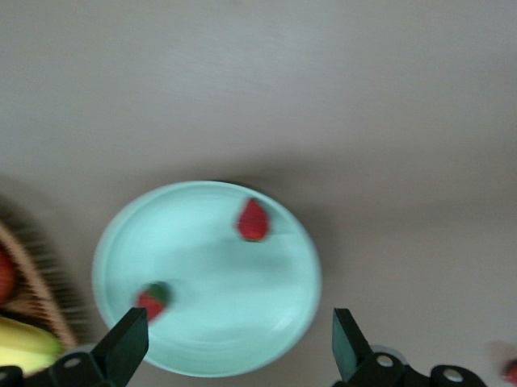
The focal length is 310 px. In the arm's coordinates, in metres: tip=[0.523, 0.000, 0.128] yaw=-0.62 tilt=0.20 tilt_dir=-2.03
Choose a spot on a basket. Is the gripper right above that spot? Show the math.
Basket: pixel (32, 298)
Going straight down, the gripper lands at: (244, 233)
Gap right in the image ≈ -0.202 m
Gap up in the image ≈ -0.063 m
Image right, in the arm's axes = (cos(yaw), sin(yaw)) = (cos(-0.62), sin(-0.62)) = (0.814, -0.581)
Image up, in the arm's axes = (-sin(yaw), cos(yaw)) = (0.581, 0.814)
Move = gap right × image right + gap up × image up = -0.202 × (0.814, -0.581) + (-0.063) × (0.581, 0.814) = (-0.201, 0.066) m
Target = tip + move = (0.523, 0.000) + (-0.201, 0.066) = (0.322, 0.066) m
Length of the move = √((-0.201)² + 0.066²) = 0.212 m
Lined up (within 0.02 m)? 0.212 ≥ 0.02, so no
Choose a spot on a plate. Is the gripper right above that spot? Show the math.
Plate: pixel (202, 338)
Going straight down, the gripper lands at: (244, 233)
Gap right in the image ≈ -0.048 m
Gap up in the image ≈ -0.119 m
Image right, in the arm's axes = (cos(yaw), sin(yaw)) = (cos(-0.62), sin(-0.62)) = (0.814, -0.581)
Image up, in the arm's axes = (-sin(yaw), cos(yaw)) = (0.581, 0.814)
Move = gap right × image right + gap up × image up = -0.048 × (0.814, -0.581) + (-0.119) × (0.581, 0.814) = (-0.108, -0.069) m
Target = tip + move = (0.523, 0.000) + (-0.108, -0.069) = (0.415, -0.069) m
Length of the move = √((-0.108)² + (-0.069)²) = 0.128 m
Lined up (within 0.02 m)? 0.128 ≥ 0.02, so no
